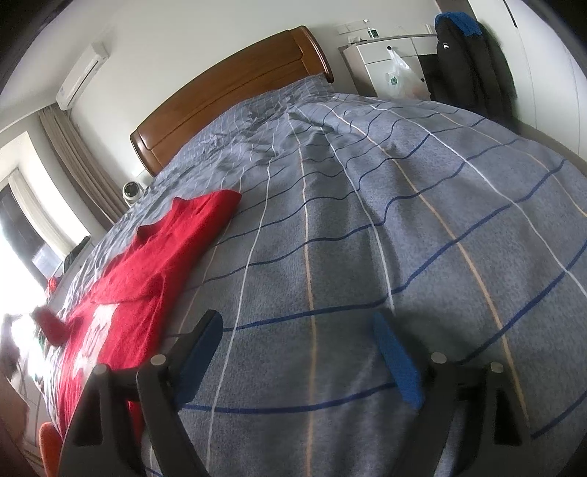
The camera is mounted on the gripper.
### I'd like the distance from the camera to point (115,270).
Roughly 33.1 cm.

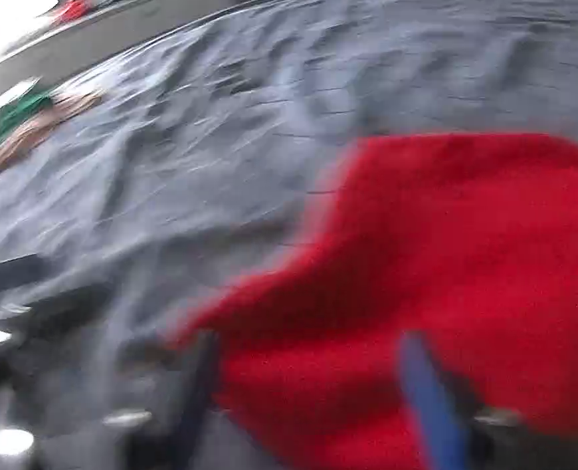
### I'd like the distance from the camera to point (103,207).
Roughly 31.7 cm.

